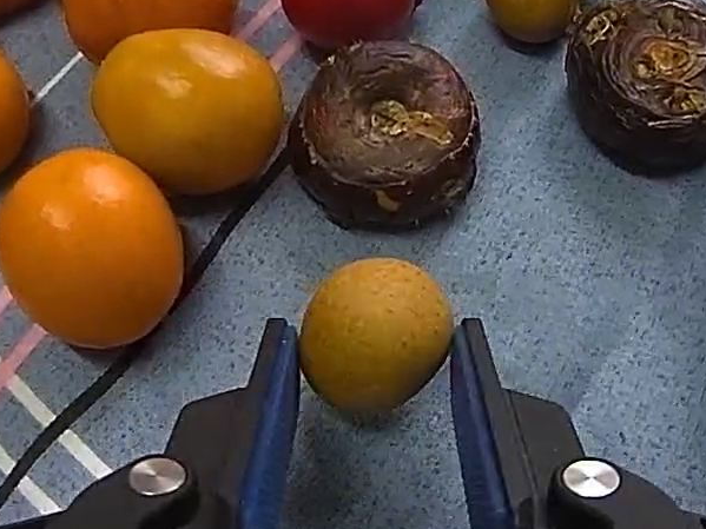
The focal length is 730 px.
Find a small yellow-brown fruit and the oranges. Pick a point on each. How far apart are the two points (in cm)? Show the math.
Small yellow-brown fruit: at (375, 337), depth ≈ 11.2 cm
Oranges: at (90, 246), depth ≈ 12.2 cm
Gap in the image plane ≈ 5.2 cm
Depth gap = 12.2 − 11.2 = 1.0 cm
Straight-line distance = √(gap in the image plane² + depth gap²) = √(5.2² + 1.0²) = 5.3 cm
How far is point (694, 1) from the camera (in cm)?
15.9
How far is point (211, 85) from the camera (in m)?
0.141
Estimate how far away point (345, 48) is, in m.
0.159
